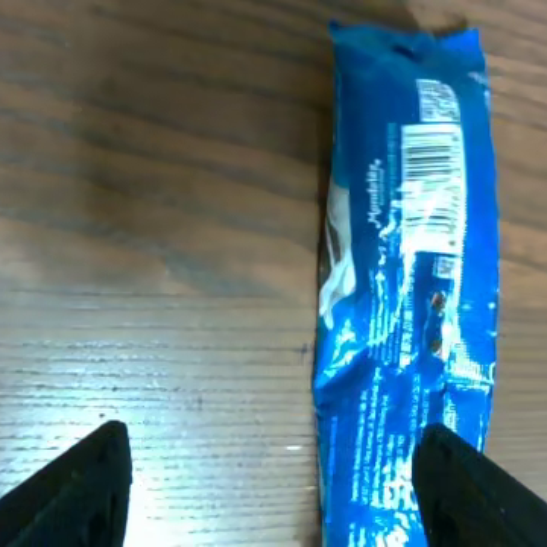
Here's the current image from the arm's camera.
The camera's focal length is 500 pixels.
Follow the gripper's pointing line: does it get within 1 inch of the white barcode at 435,149? Return JSON. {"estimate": false}
From the wrist camera, does the blue snack packet at 403,290 show up left or right of the gripper? Return JSON. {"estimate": "right"}
Distance from the jaw tips to the blue snack packet at 403,290 along the approach axis, in inches? Return JSON. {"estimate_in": 2.0}
Robot self-check: advance 5 inches in gripper direction; still short of the white barcode at 435,149? Return JSON. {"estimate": false}
Compute the up-down displacement of the blue snack packet at 403,290 from the gripper's pointing axis in the end effector's frame. (Unit: inches) Return JSON. Positive means down. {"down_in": -0.3}
